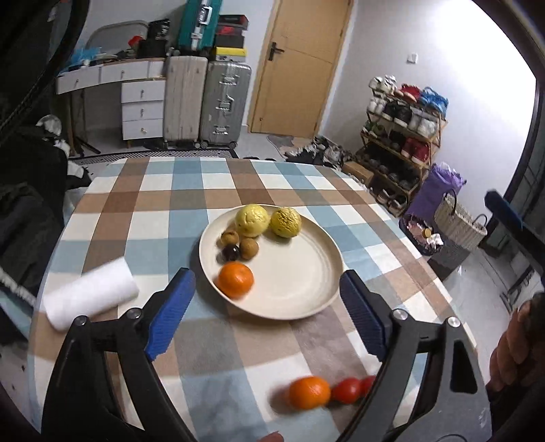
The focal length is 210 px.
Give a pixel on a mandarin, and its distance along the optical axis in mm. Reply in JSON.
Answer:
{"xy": [236, 281], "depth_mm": 251}

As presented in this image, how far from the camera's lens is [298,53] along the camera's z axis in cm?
229.8

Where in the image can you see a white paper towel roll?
(90, 296)

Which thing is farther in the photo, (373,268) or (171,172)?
(171,172)

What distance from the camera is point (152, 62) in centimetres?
130.9

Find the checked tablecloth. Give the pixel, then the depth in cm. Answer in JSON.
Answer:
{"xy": [170, 190], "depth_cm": 43.1}

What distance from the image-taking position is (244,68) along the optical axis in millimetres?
1651

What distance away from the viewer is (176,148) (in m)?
1.916

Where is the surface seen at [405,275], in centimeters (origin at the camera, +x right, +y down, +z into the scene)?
(30.3, 13.5, 36.9)

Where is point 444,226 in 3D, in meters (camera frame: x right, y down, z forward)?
(1.082, 0.081, 0.930)

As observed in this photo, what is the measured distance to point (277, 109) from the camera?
108.83 inches

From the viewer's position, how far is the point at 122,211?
1.132ft

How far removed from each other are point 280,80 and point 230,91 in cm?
113.8

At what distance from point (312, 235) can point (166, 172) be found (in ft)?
1.262

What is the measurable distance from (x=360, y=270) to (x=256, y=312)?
0.760 ft

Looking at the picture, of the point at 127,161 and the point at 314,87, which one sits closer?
the point at 127,161

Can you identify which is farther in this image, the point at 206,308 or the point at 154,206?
the point at 154,206

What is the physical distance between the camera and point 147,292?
9.41 inches

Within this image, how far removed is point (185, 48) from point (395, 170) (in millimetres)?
2335

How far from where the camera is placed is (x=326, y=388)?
15.3 cm

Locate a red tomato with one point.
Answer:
(346, 390)
